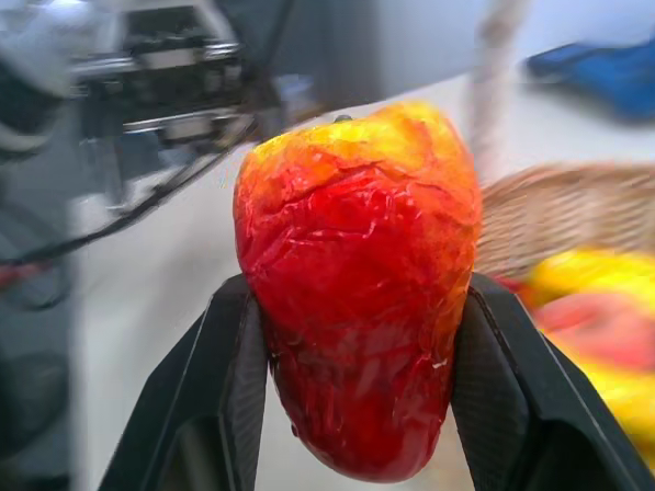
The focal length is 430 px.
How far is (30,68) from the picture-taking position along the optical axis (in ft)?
0.790

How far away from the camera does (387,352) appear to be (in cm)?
7.2

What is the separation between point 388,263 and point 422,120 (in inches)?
1.04

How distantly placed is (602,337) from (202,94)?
0.208 m

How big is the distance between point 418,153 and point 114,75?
15.4 centimetres

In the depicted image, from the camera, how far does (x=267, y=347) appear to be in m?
0.083

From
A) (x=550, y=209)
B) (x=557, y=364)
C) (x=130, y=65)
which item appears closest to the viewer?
(x=557, y=364)

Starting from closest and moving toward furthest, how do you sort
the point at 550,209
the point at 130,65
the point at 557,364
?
the point at 557,364 → the point at 130,65 → the point at 550,209

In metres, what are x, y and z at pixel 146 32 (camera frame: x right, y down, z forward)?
(-0.075, -0.089, 0.177)

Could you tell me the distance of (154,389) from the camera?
0.206ft

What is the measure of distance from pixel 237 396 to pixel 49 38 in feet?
0.847

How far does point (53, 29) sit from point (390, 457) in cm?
27.1

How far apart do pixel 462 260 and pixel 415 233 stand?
1.0 cm

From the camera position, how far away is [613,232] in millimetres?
256

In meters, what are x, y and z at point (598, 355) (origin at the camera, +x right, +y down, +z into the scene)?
(0.120, 0.049, 0.191)

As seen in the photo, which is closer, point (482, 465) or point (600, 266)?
point (482, 465)

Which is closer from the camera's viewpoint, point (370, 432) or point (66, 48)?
point (370, 432)

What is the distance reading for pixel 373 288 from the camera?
0.068 metres

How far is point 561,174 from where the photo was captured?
0.241 metres

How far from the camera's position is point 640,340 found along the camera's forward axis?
7.46 inches

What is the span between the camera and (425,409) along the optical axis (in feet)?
0.255

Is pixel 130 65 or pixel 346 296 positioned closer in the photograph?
pixel 346 296

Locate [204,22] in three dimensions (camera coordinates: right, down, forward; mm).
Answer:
(-51, -93, 178)
